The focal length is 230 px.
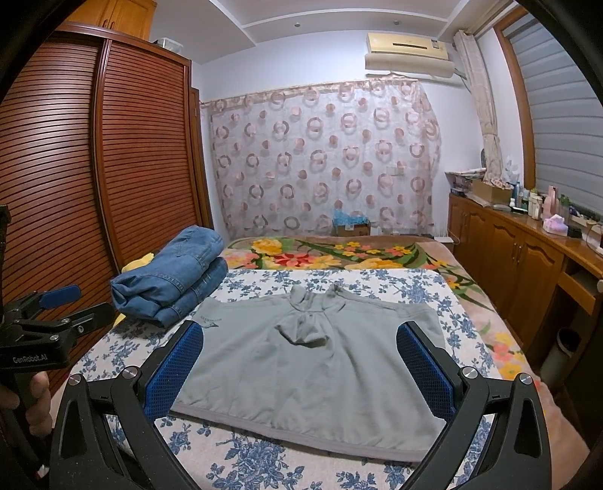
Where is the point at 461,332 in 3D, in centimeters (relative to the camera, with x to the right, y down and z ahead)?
(24.8, 11.0, 28.8)

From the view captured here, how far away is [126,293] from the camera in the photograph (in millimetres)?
348

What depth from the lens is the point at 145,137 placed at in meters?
0.867

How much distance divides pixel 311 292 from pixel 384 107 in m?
1.999

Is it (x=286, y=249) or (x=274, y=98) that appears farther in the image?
(x=274, y=98)

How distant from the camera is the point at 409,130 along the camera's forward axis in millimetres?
1703

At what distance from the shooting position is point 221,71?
181.4cm

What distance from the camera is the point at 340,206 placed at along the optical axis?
6.889ft

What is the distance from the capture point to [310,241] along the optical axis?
152.6cm

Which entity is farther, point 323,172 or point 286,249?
point 323,172

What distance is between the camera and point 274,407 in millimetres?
227

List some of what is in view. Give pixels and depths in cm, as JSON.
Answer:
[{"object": "grey shorts", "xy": [320, 362], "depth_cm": 28.5}]

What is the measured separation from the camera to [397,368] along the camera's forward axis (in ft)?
0.840

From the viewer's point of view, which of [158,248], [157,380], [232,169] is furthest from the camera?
[232,169]

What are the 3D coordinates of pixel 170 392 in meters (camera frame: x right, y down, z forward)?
(-0.051, 0.053, 0.074)

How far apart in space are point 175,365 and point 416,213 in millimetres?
2223

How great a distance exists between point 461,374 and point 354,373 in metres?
0.221

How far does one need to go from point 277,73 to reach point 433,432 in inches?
99.53
